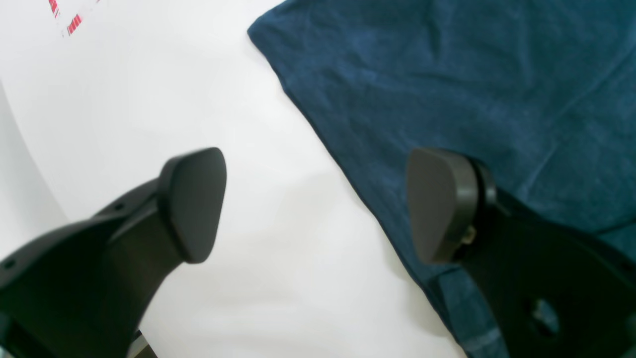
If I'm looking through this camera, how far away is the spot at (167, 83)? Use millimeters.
Around 202 mm.
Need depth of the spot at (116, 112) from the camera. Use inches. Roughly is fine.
Around 9 in.
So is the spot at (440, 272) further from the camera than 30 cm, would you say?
Nope.
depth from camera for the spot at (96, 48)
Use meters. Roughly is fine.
Around 0.22 m.
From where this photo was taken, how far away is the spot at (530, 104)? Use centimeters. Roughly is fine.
Around 13 cm.
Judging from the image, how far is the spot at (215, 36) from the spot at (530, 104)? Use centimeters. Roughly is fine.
Around 19 cm.
